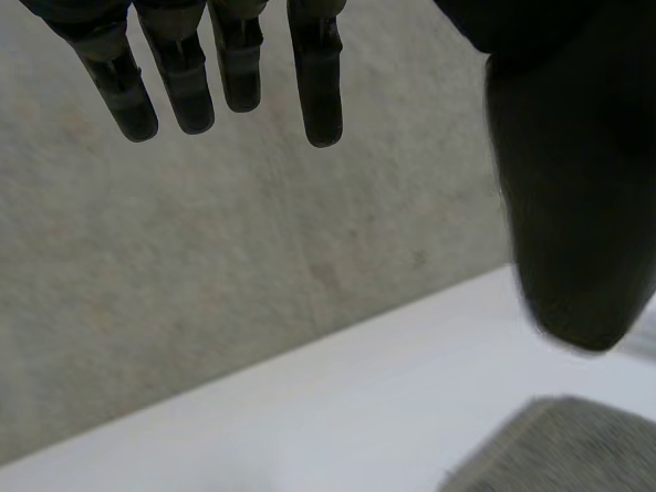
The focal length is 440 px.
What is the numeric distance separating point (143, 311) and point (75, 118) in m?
0.277

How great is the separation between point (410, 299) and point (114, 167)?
0.521 meters

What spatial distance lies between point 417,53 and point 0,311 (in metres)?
0.742

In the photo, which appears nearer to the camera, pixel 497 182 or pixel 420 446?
pixel 420 446

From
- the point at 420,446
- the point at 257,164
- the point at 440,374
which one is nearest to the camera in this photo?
the point at 420,446

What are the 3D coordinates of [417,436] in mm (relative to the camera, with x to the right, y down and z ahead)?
(89, 190, 431)

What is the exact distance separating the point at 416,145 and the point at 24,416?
72.1 cm

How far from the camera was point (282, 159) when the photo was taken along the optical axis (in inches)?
26.69

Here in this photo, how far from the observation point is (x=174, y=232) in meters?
0.628

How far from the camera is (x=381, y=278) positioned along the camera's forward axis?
2.481 ft

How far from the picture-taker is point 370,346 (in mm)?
648

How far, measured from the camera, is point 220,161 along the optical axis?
64.4 cm

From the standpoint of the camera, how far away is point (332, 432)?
18.40 inches

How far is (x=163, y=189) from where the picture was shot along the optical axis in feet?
2.027

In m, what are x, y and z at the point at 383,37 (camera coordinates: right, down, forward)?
(0.092, -0.349, 0.724)

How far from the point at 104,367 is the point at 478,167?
2.326 ft

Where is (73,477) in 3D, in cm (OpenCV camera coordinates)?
(-30.1, 27.4, 50.4)

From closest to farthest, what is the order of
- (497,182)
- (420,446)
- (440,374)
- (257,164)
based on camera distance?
1. (420,446)
2. (440,374)
3. (257,164)
4. (497,182)

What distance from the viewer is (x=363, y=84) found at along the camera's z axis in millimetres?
718

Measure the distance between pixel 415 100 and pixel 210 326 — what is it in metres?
0.510

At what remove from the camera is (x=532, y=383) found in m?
0.477

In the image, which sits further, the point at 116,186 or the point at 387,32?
the point at 387,32
